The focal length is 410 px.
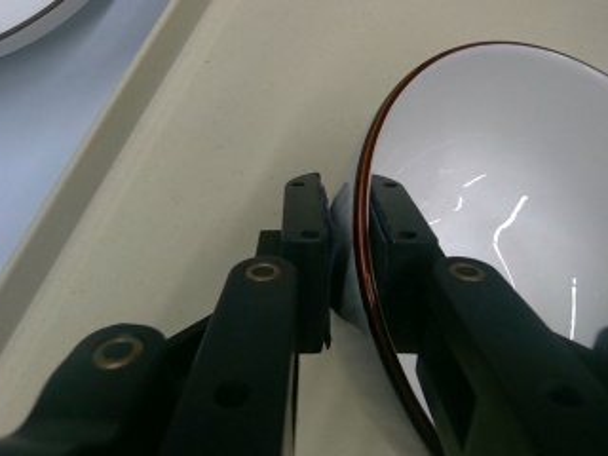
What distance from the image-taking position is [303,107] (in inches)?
6.50

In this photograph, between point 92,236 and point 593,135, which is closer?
point 593,135

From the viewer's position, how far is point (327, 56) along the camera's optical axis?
0.170m

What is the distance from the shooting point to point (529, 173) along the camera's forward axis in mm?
123

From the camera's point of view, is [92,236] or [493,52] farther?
[92,236]

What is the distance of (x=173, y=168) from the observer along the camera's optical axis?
6.21 inches

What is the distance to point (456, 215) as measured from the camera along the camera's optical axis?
0.141 meters

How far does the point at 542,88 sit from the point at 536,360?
0.083 metres

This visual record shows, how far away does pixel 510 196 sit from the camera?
0.128 m

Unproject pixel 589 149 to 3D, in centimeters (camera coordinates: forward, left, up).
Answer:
(11.6, -8.2, 2.3)

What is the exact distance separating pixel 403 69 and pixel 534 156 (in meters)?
0.073

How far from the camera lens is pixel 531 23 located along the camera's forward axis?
0.584ft

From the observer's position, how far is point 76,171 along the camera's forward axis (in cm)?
14.4

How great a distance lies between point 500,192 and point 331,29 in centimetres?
9.8

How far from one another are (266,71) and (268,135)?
0.028 metres

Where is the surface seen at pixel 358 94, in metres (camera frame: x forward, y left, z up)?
(0.168, -0.022, 0.055)

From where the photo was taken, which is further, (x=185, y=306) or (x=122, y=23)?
(x=122, y=23)

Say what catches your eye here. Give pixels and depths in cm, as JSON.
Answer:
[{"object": "bowl", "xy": [555, 200], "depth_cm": 12.6}]
